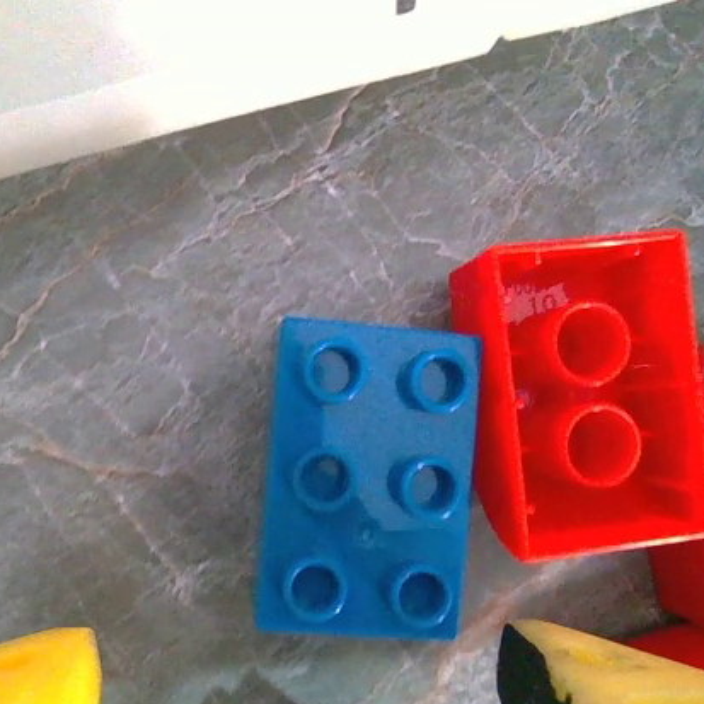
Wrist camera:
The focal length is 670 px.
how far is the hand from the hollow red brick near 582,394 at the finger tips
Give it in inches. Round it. Around 2 inches
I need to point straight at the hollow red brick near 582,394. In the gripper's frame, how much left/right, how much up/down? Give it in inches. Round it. 2 inches right; 1 inch up
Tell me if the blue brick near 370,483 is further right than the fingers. Yes
